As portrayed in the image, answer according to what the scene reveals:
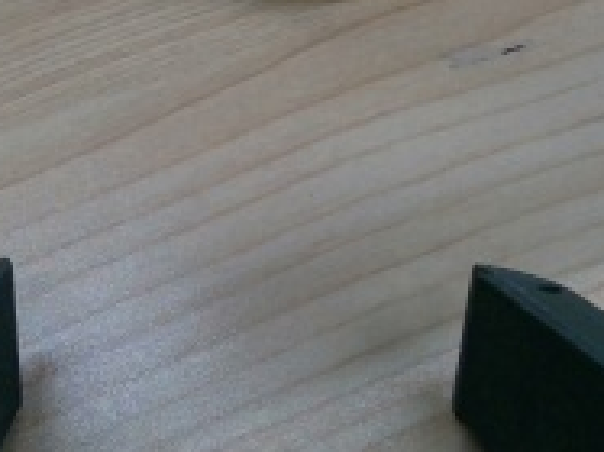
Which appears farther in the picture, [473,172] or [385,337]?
[473,172]

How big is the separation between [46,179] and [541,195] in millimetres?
89

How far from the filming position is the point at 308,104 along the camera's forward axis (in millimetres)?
141

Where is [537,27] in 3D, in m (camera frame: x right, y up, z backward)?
(0.048, 0.042, -0.162)

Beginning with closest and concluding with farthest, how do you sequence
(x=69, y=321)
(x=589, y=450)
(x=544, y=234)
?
(x=589, y=450), (x=69, y=321), (x=544, y=234)

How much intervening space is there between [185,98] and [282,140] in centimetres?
2.1

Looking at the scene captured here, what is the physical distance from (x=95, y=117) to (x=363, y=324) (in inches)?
2.47

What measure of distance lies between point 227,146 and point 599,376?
78 millimetres

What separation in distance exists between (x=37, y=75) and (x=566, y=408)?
0.11 meters

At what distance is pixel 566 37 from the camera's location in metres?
0.16

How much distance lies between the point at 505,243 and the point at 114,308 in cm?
6.8

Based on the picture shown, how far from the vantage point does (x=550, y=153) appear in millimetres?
143

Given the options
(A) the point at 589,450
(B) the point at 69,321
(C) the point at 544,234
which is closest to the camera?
(A) the point at 589,450

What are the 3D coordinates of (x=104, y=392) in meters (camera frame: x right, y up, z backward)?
(-0.030, -0.025, -0.103)

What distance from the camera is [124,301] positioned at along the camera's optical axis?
4.37 inches

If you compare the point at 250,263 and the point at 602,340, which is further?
the point at 250,263

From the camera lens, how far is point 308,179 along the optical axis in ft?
0.43

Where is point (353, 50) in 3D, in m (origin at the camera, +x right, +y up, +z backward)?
(0.010, 0.036, -0.151)

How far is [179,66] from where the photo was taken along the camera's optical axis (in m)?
0.14

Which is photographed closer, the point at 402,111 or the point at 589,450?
the point at 589,450

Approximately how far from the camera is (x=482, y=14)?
0.16 metres

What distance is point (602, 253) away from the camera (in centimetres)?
13.2

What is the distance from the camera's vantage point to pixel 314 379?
110mm
